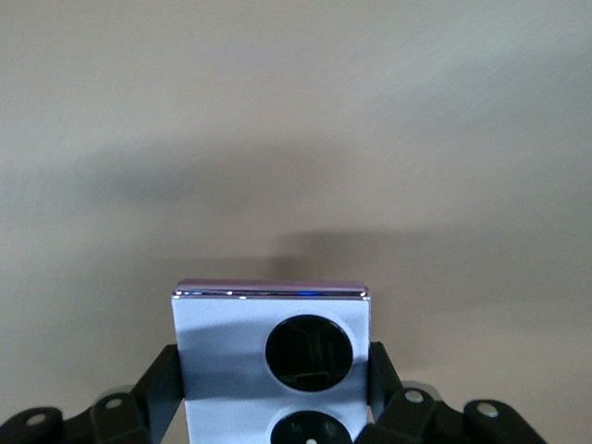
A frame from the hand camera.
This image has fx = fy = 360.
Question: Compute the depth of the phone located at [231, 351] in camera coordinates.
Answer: 13.3 centimetres

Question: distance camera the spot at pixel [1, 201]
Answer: 19.7 centimetres

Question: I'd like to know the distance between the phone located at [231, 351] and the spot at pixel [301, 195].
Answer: 8.8 centimetres

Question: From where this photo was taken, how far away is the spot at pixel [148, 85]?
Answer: 17.8 centimetres

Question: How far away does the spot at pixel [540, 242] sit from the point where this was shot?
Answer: 18.9 centimetres

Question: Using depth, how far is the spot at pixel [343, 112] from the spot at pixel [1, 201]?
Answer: 19.3 centimetres

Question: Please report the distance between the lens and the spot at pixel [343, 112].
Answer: 17.7 centimetres

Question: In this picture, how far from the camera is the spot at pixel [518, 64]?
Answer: 16.8 centimetres

